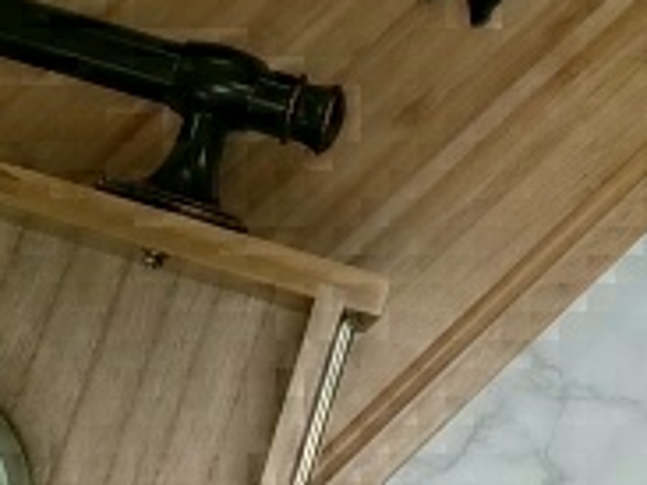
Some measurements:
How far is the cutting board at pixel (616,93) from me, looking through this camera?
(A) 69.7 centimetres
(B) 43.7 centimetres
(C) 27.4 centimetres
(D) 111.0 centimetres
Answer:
B
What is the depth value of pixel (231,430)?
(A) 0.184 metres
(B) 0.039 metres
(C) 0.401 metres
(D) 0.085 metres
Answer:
C
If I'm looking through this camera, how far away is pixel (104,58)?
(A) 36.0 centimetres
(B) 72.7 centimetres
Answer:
A
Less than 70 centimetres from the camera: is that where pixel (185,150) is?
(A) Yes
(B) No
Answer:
A
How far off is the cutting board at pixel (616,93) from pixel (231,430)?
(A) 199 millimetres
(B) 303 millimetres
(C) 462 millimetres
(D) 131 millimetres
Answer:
A
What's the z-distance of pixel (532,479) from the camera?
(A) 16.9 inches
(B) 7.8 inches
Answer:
A
